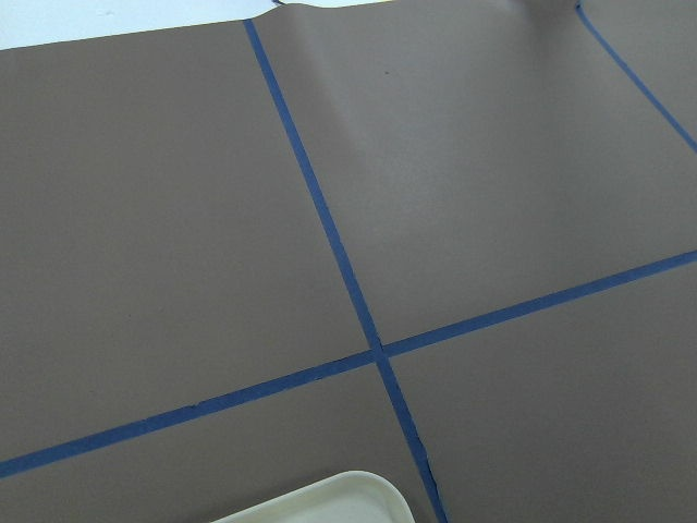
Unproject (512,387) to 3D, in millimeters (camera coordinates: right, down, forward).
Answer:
(119, 89, 369)

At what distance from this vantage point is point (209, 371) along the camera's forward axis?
0.35 meters

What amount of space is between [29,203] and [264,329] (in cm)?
21.8

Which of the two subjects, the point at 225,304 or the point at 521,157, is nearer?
the point at 225,304

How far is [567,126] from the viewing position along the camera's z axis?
514 mm

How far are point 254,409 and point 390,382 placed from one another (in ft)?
0.32

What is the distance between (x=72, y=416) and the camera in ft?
1.07

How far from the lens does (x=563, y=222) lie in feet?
1.48

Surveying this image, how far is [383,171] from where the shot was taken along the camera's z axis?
1.504 feet

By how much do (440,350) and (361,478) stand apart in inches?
4.34

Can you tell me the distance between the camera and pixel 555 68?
0.56 metres

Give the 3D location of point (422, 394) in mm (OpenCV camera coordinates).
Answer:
(52, 92, 359)

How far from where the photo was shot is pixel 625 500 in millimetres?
338

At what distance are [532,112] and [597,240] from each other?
0.16 metres

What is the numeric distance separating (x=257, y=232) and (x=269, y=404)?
0.14 metres

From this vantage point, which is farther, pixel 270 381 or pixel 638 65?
pixel 638 65

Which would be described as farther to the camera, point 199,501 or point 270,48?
point 270,48

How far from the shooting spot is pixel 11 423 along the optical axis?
32.2 centimetres

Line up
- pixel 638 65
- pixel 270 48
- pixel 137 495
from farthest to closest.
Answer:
pixel 638 65 > pixel 270 48 > pixel 137 495

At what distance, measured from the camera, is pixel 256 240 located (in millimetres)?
408

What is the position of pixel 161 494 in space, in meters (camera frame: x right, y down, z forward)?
(-0.115, 0.141, 0.311)

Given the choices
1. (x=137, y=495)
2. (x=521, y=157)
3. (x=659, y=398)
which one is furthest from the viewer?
(x=521, y=157)

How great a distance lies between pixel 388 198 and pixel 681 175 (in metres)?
0.30
